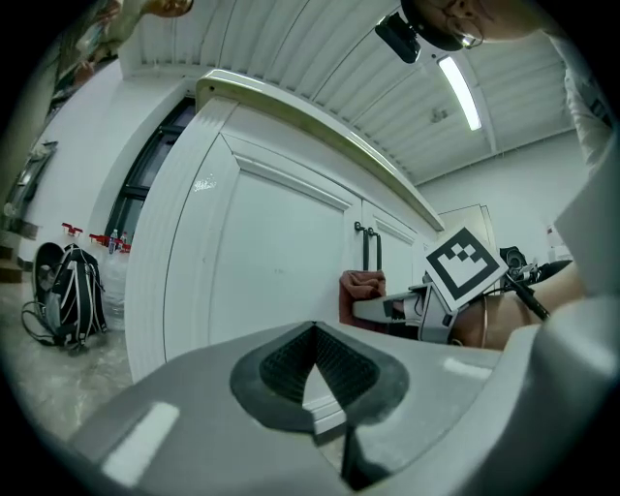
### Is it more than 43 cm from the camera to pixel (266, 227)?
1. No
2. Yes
1

